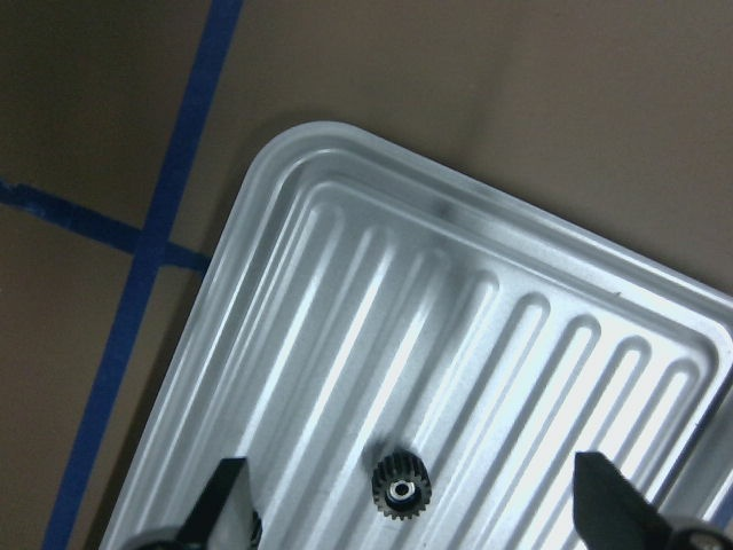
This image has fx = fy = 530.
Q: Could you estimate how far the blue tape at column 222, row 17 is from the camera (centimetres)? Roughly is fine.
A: About 18 cm.
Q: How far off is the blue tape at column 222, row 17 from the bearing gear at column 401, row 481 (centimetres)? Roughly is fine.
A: About 18 cm.
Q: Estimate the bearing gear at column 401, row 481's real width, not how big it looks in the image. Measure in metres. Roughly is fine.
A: About 0.02 m.
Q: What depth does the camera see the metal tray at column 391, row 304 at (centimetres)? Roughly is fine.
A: About 19 cm.
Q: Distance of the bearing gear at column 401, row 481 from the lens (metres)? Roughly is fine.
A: About 0.20 m.
